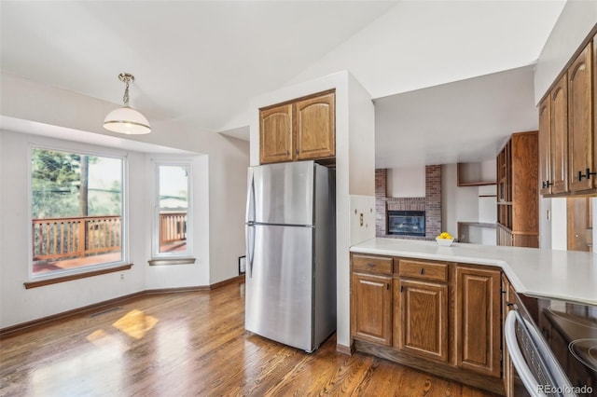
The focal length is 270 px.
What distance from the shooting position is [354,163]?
8.31ft

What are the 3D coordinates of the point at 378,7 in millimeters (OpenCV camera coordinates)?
(753, -1801, 2588)

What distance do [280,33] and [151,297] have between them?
3.74 metres

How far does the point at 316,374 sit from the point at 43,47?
11.2ft

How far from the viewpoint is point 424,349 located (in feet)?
6.74

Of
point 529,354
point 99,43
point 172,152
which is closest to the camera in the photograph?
point 529,354

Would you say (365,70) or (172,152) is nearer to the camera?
(365,70)

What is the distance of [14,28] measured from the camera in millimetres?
2061

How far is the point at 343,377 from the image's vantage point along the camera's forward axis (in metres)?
2.06

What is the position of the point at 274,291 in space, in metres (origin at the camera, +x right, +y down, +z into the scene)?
(-0.22, 0.86, 2.55)

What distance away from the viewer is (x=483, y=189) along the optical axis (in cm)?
705

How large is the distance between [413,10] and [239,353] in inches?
137

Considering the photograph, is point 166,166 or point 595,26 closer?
point 595,26

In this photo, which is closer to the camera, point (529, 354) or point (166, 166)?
point (529, 354)

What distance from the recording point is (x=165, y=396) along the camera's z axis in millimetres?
1870

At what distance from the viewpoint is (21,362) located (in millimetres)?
2271

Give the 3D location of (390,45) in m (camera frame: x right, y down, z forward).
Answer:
(0.91, -1.52, 2.72)

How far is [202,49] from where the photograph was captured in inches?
105

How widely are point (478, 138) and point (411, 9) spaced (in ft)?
9.22

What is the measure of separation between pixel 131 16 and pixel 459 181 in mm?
7659

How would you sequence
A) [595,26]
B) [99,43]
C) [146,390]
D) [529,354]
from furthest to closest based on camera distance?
[99,43] → [146,390] → [595,26] → [529,354]

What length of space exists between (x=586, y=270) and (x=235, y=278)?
417 centimetres

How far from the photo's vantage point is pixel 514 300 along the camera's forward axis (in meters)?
1.48
